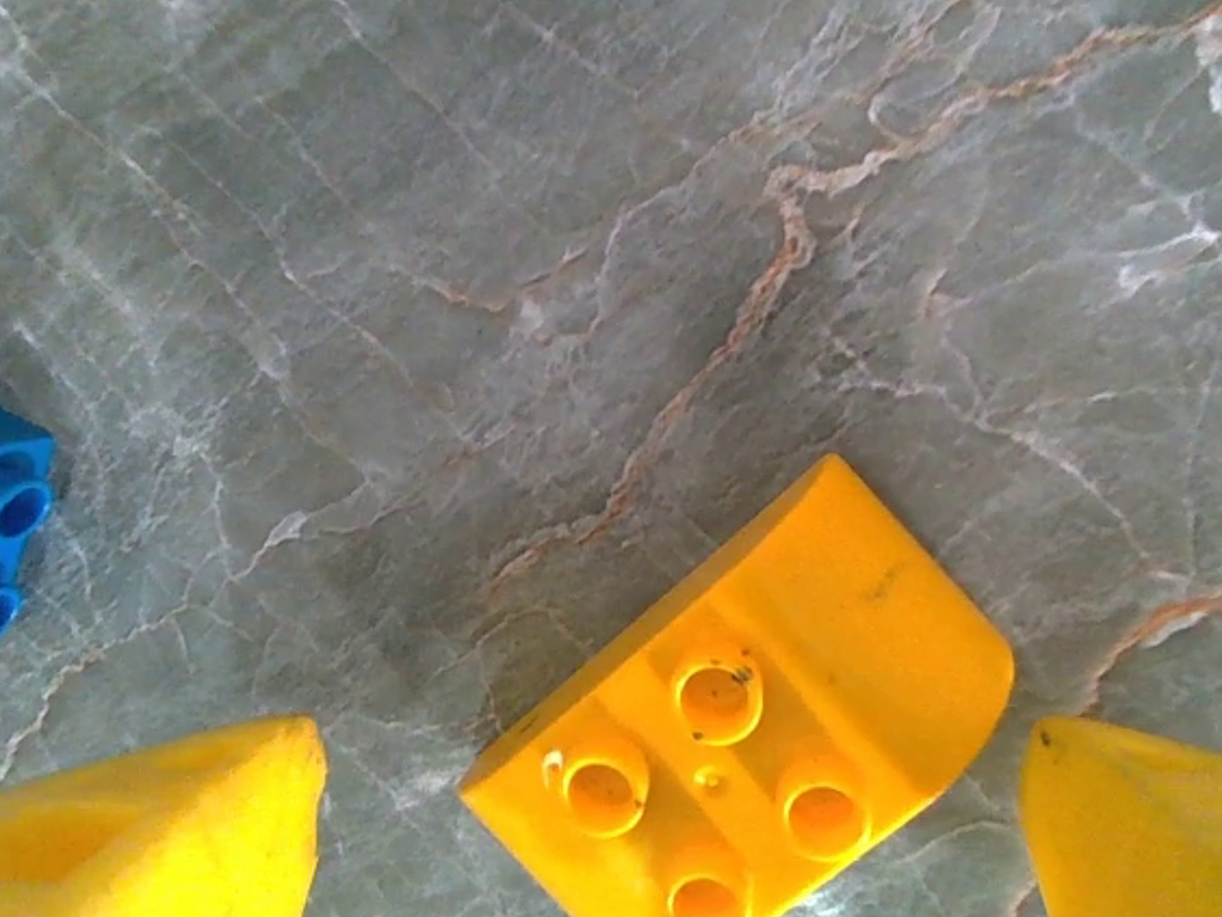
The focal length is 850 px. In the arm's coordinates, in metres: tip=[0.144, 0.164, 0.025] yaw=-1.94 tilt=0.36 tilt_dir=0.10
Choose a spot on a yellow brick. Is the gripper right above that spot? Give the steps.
Yellow brick: pixel (815, 683)
Spot straight below the gripper: (675, 758)
Gap right in the image: about 0.015 m
Gap up in the image: about 0.011 m
Image right, in the arm's axes = (cos(yaw), sin(yaw)) = (cos(-1.94), sin(-1.94)) = (-0.361, -0.933)
Image up, in the arm's axes = (-sin(yaw), cos(yaw)) = (0.933, -0.361)
Move = gap right * image right + gap up * image up = 0.015 * (-0.361, -0.933) + 0.011 * (0.933, -0.361) = (0.005, -0.018) m
New position = tip + move = (0.144, 0.164) + (0.005, -0.018) = (0.149, 0.146) m
Distance to move = sqrt(0.005^2 + (-0.018)^2) = 0.019 m
Lined up (within 0.02 m)? 0.019 < 0.02, so yes
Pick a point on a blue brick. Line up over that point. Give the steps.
Blue brick: pixel (9, 451)
Spot straight below the gripper: (675, 758)
Gap right in the image: about -0.087 m
Gap up in the image: about 0.032 m
Image right, in the arm's axes = (cos(yaw), sin(yaw)) = (cos(-1.94), sin(-1.94)) = (-0.361, -0.933)
Image up, in the arm's axes = (-sin(yaw), cos(yaw)) = (0.933, -0.361)
Move = gap right * image right + gap up * image up = -0.087 * (-0.361, -0.933) + 0.032 * (0.933, -0.361) = (0.061, 0.070) m
New position = tip + move = (0.144, 0.164) + (0.061, 0.070) = (0.205, 0.234) m
Distance to move = sqrt(0.061^2 + 0.070^2) = 0.093 m
Lined up to begin with (within 0.02 m)? 0.093 >= 0.02, so no
